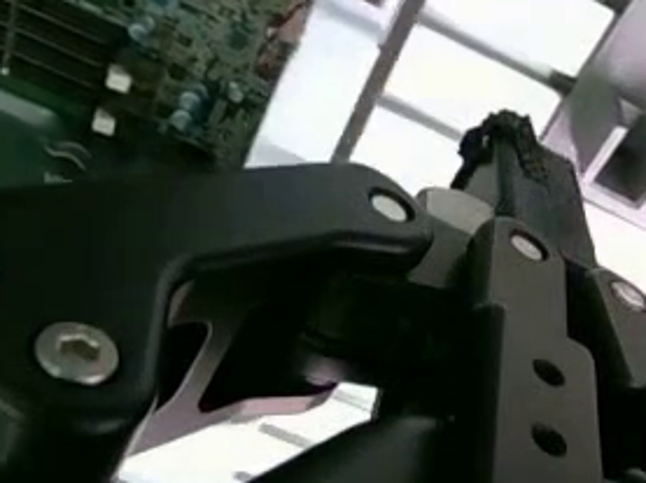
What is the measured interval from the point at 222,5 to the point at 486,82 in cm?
10.9

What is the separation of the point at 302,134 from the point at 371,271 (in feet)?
0.341

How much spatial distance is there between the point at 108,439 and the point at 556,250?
0.069 metres

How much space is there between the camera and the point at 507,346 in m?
0.095

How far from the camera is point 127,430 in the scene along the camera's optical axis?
7.6cm

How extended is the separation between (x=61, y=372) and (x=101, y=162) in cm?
31.6

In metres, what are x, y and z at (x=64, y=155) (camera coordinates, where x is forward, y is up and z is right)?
(0.375, 0.034, -0.099)

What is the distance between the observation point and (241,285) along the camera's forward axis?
101mm

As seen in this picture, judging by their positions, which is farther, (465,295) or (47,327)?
(465,295)

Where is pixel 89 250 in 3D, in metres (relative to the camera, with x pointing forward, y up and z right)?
(0.090, -0.001, -0.021)

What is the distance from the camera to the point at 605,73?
36.0 cm

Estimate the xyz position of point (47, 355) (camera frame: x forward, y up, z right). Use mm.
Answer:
(77, -9, -22)

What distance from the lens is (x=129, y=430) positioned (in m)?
0.076

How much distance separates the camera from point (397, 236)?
0.369 feet

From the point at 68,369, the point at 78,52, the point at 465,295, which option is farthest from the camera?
the point at 78,52

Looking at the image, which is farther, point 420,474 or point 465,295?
point 465,295

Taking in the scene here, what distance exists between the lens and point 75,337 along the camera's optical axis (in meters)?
0.080

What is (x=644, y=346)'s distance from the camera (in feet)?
0.374

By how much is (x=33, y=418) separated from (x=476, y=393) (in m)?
0.040

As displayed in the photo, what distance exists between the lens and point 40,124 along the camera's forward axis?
0.388m

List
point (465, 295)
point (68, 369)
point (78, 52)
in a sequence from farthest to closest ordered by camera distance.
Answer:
point (78, 52) → point (465, 295) → point (68, 369)

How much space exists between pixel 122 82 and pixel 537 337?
28.9 centimetres
